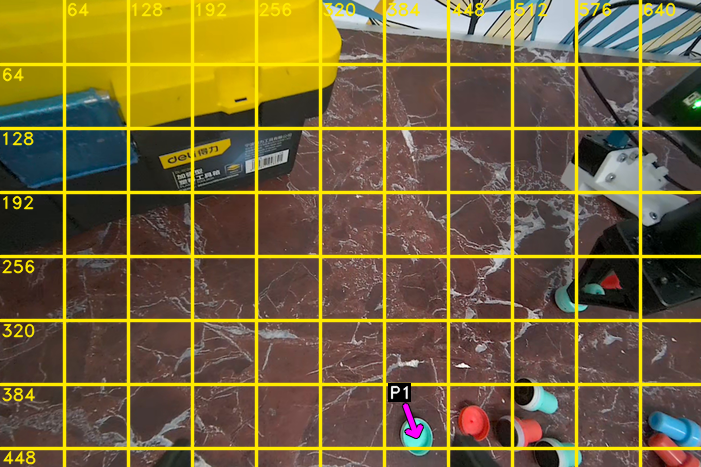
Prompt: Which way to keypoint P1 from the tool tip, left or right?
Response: Right.

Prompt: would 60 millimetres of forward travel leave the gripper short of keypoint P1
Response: Yes.

